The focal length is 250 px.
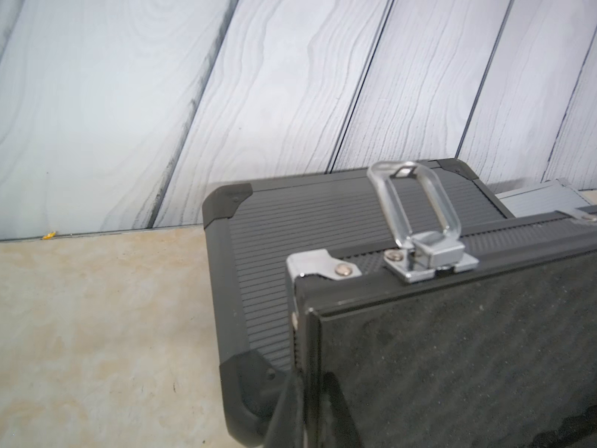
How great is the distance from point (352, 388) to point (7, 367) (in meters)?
0.32

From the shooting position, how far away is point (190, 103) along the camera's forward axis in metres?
0.24

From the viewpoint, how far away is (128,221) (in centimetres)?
32.0

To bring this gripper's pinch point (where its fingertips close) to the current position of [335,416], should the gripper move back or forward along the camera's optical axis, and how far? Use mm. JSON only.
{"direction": "back", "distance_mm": 27}

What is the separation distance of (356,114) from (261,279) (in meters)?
0.21

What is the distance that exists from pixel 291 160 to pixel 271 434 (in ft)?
0.92

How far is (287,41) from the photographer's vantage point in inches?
9.19

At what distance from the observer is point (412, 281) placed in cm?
8.0

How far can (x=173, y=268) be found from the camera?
0.968 feet

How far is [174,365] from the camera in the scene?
237mm

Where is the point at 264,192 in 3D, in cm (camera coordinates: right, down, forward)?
(-3.2, -2.8, 24.4)

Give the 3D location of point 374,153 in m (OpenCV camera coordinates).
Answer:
(0.101, -0.086, 0.334)

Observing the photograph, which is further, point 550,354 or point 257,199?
point 257,199

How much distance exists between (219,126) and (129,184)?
4.85 inches

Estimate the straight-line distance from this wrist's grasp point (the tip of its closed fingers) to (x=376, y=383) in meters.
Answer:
0.03

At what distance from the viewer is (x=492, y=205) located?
27.1 cm

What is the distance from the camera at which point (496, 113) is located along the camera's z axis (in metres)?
0.34

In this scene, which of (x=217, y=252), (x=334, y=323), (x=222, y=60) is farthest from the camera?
(x=222, y=60)

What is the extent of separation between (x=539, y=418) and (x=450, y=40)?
1.061 ft

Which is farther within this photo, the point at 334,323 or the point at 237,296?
the point at 237,296

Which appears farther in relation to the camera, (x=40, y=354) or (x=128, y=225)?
(x=128, y=225)

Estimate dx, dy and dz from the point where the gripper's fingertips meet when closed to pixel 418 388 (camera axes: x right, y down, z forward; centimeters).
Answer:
(5.2, 1.5, 1.6)

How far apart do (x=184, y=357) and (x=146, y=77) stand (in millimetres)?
240

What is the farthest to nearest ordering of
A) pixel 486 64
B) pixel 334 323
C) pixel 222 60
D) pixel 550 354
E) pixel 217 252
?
pixel 486 64 > pixel 222 60 > pixel 217 252 > pixel 550 354 > pixel 334 323

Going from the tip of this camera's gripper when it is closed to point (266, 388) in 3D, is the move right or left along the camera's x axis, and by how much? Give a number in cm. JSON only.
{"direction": "left", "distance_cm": 2.1}

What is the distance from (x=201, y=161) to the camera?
28.8cm

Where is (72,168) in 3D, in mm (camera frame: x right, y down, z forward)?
(-230, -52, 261)
